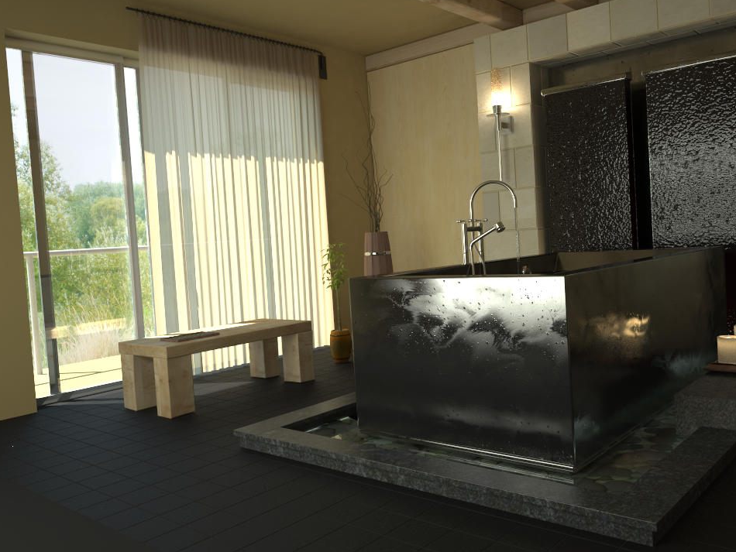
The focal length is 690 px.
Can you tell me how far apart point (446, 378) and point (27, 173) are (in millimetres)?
3068

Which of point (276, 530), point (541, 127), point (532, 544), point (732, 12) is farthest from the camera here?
point (541, 127)

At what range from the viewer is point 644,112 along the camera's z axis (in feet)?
15.9

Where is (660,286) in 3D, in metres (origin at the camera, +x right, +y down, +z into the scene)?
(1.37, 0.05, 3.22)

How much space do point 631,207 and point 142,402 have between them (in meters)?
3.42

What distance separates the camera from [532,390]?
2.60 m

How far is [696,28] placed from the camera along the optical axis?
444 centimetres

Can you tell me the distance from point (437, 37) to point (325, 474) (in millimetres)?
4371

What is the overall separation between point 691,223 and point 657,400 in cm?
174

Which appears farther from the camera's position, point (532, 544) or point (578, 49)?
point (578, 49)

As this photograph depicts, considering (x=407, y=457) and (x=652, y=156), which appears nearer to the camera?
(x=407, y=457)

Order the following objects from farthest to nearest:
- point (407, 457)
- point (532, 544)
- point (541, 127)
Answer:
point (541, 127), point (407, 457), point (532, 544)

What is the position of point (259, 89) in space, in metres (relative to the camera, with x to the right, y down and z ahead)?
(-0.86, -1.49, 5.47)

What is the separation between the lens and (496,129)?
5152 millimetres

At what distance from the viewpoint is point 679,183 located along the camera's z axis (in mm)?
4462

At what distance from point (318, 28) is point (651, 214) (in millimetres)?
2963

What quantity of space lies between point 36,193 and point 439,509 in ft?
11.1

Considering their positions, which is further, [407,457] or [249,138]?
[249,138]

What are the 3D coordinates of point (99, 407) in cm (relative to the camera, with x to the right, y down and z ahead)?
(-164, 80, 420)

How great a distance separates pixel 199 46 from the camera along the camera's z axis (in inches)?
199

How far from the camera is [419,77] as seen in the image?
6119 millimetres

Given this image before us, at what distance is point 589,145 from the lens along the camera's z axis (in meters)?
4.84

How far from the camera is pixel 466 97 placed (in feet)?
19.1
